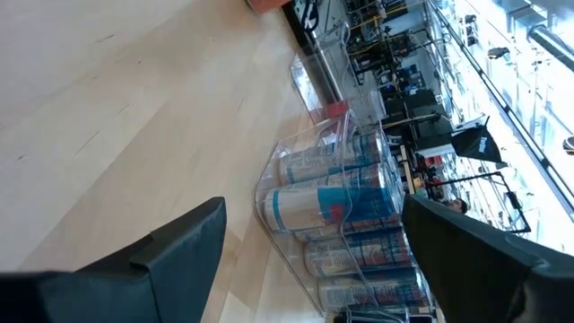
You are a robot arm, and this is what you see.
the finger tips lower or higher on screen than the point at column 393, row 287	higher
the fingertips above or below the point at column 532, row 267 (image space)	above
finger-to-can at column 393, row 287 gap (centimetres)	30
